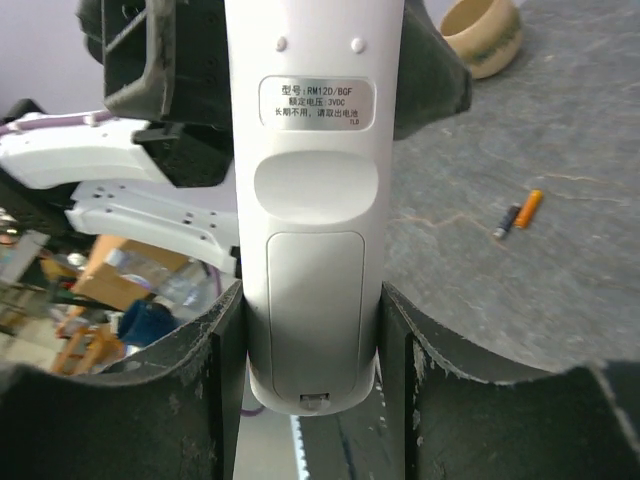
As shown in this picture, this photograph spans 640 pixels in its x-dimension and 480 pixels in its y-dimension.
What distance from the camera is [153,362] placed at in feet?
0.247

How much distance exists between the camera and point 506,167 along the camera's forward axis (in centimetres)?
45.0

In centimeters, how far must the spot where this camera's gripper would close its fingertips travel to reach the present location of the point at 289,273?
3.9

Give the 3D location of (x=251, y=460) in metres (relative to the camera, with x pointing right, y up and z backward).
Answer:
(-0.083, -0.272, -0.480)

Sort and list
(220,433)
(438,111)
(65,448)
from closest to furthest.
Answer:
(65,448) → (220,433) → (438,111)

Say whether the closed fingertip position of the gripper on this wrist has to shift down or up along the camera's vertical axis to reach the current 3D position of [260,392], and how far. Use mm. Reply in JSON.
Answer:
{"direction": "down", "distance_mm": 33}

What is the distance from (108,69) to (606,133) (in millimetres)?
442

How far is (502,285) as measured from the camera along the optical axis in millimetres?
381

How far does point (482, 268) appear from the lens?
0.405 metres

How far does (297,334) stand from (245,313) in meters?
0.018

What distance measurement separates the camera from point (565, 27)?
1.641 feet

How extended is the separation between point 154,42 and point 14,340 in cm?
700.4

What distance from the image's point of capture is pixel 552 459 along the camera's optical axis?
0.136 ft

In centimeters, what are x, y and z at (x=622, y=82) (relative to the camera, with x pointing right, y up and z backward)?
(31.9, 16.6, -40.5)

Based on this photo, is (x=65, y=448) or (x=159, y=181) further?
(x=159, y=181)

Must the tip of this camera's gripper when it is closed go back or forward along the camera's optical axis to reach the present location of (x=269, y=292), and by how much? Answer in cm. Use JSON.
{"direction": "back", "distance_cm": 3.5}

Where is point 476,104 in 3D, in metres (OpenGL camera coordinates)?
(0.219, 0.189, -0.539)

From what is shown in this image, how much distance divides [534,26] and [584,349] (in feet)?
1.511

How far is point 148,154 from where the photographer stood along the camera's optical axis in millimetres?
309

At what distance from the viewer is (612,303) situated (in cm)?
31.0

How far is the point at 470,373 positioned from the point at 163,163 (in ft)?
0.989

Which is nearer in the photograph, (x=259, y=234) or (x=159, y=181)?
(x=259, y=234)

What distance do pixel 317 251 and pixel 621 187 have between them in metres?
0.370

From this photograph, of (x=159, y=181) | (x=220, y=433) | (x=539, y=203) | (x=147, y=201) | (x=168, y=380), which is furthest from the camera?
(x=147, y=201)

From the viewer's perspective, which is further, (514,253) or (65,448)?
(514,253)

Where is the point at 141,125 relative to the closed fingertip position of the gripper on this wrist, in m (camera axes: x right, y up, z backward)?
(-0.137, 0.109, -0.156)

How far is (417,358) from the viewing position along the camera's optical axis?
82 millimetres
